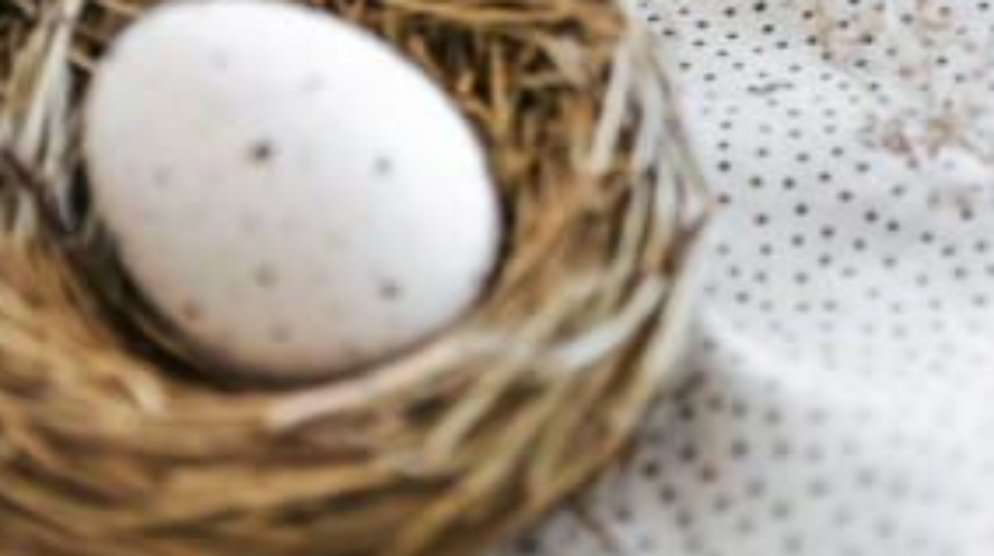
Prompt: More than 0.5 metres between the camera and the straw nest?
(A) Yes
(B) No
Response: (B) No

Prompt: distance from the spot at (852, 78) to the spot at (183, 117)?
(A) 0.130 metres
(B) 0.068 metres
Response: (A) 0.130 metres

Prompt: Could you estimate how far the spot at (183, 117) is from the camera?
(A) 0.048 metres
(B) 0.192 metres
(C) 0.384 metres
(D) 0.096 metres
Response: (C) 0.384 metres

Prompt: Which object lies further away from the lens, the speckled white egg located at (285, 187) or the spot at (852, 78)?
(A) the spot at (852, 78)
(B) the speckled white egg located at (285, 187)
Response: (A) the spot at (852, 78)

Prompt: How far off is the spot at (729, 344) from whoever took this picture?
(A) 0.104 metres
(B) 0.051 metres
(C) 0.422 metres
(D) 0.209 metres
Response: (C) 0.422 metres

